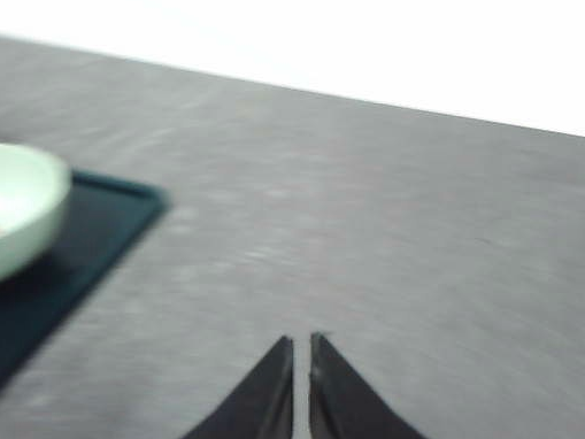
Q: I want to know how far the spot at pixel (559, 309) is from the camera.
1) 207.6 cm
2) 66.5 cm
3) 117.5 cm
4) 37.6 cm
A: 4)
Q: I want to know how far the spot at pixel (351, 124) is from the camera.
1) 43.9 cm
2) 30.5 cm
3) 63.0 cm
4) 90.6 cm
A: 3)
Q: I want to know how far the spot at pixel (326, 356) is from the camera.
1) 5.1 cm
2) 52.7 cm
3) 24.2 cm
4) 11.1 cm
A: 4)
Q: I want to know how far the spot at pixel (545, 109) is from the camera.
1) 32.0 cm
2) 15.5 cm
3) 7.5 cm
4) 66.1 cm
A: 4)
